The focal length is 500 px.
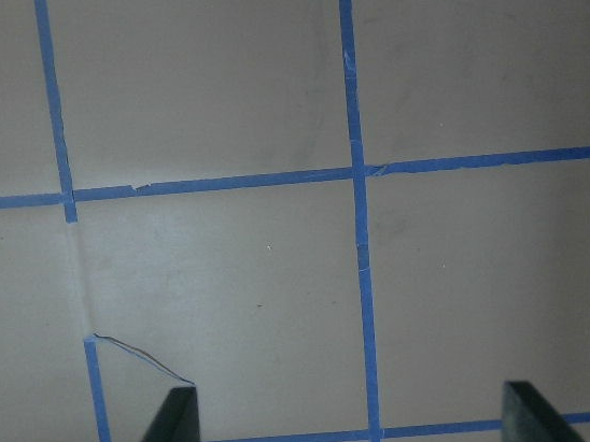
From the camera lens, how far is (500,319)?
437mm

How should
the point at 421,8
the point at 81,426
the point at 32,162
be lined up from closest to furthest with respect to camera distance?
1. the point at 421,8
2. the point at 32,162
3. the point at 81,426

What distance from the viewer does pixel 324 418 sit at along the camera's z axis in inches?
18.04

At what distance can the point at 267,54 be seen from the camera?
40.5 cm

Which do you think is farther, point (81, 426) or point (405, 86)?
point (81, 426)

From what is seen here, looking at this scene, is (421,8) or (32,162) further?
(32,162)

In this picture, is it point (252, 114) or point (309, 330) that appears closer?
point (252, 114)

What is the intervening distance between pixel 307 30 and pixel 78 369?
0.357 metres

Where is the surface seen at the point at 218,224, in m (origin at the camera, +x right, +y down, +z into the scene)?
(-0.066, 0.003, 0.430)

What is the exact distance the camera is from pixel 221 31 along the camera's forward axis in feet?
1.323

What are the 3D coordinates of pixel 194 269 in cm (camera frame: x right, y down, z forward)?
(-8.7, 4.2, 43.8)

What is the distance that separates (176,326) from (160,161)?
0.476 ft

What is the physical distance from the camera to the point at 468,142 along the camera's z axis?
41.2 cm

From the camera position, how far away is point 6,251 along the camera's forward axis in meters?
0.440

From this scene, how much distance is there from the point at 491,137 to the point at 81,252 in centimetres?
36.2

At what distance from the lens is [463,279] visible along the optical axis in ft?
1.416

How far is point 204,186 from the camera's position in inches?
16.74

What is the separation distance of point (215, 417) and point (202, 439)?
0.082 feet

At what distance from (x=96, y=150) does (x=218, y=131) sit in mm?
103

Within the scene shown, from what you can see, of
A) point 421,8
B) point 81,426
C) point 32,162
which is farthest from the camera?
point 81,426

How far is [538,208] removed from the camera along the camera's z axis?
419 millimetres

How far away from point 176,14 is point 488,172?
28.6cm

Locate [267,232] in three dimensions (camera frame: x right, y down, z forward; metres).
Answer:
(-0.023, 0.010, 0.430)
